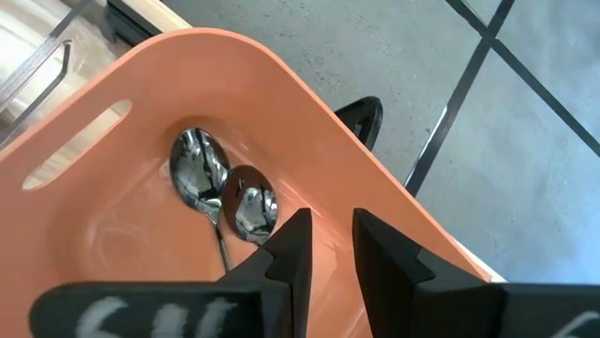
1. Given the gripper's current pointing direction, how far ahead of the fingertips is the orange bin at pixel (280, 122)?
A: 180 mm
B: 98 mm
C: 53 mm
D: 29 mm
B
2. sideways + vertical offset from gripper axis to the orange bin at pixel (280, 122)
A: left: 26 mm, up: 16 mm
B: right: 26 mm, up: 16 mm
A
